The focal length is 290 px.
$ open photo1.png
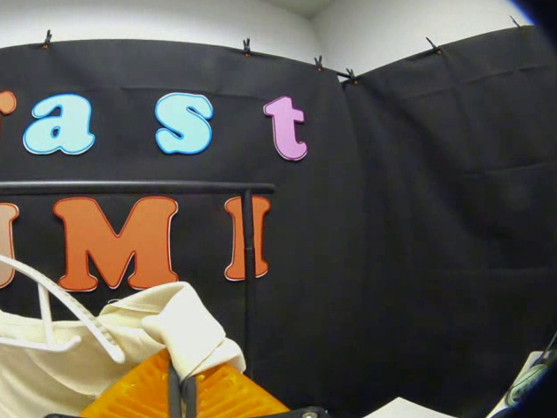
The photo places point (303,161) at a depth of 1182 millimeters.
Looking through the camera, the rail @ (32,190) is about 237 millimeters away.
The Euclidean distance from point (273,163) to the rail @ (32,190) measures 920 millimeters.
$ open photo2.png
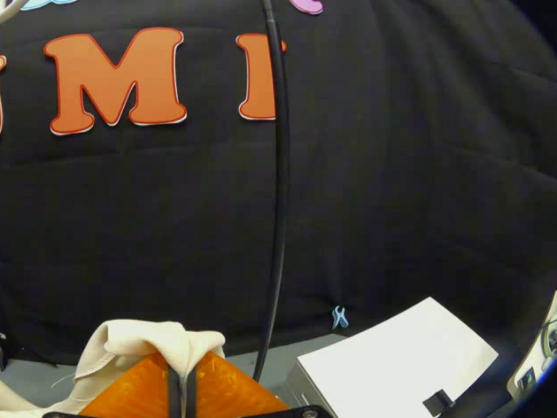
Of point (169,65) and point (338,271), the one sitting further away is point (338,271).
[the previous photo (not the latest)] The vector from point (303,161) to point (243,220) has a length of 767 millimeters.
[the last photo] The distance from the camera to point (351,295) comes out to 1380 millimeters.
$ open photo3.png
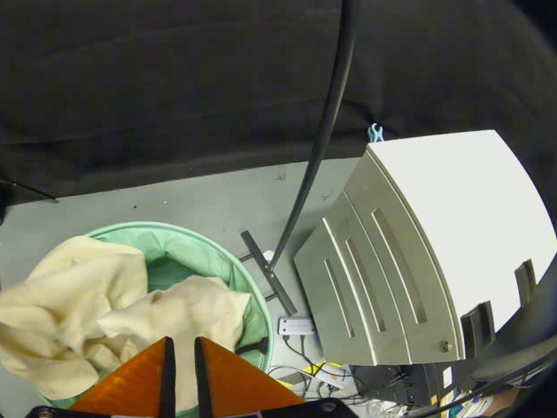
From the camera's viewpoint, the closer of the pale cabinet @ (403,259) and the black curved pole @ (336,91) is the black curved pole.
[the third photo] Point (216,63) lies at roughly 676 millimeters from the camera.
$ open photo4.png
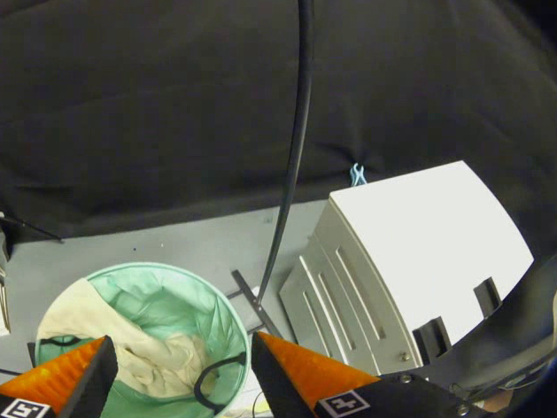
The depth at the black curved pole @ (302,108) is 407 millimeters.
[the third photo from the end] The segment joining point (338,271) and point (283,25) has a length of 1135 millimeters.
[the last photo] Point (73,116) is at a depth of 616 millimeters.
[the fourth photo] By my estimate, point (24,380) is 57 millimeters from the camera.
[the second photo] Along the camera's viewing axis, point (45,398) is 661 millimeters out.
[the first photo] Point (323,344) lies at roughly 1128 millimeters from the camera.
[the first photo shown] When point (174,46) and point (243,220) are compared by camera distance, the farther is point (174,46).
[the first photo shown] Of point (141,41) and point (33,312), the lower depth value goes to point (33,312).
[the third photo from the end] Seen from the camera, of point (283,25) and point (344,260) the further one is point (344,260).
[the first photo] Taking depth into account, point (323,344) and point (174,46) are 1626 millimeters apart.
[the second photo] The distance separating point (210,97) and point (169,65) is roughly 157 millimeters.
